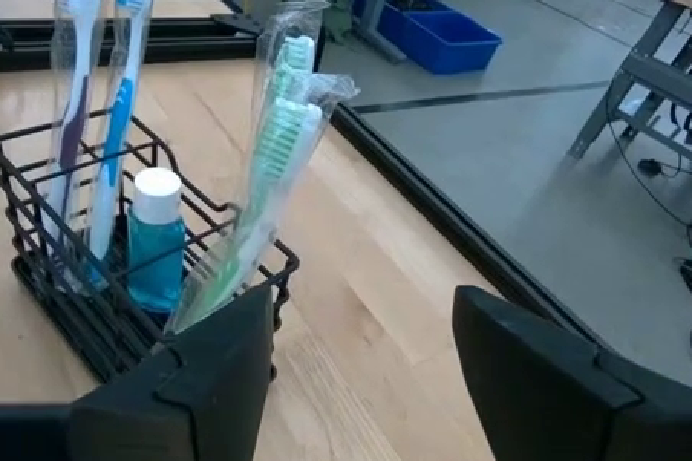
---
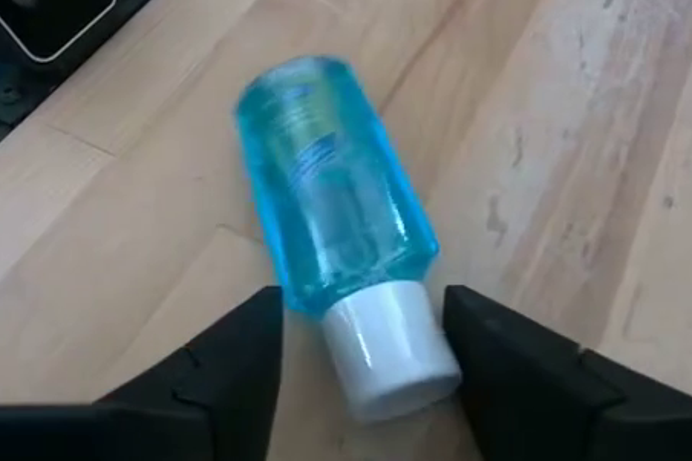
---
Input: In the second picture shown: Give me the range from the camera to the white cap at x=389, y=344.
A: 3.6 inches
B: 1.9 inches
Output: A
